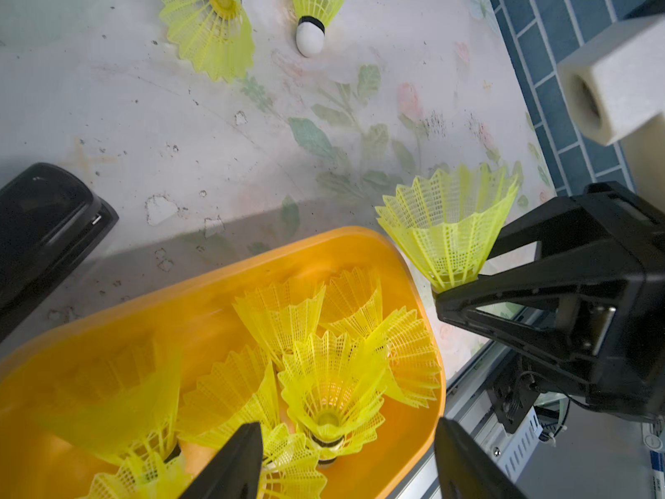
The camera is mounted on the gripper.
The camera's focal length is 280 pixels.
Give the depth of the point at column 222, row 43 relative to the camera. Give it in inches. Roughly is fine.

Its depth is about 10 in.

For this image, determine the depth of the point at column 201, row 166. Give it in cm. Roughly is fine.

The point at column 201, row 166 sits about 23 cm away.

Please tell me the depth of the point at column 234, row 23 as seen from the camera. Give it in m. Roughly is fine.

The point at column 234, row 23 sits about 0.25 m away.

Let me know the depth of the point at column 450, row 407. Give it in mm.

293 mm, roughly.

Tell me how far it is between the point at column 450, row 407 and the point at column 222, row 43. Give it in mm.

It's about 395 mm.

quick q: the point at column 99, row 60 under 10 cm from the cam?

no

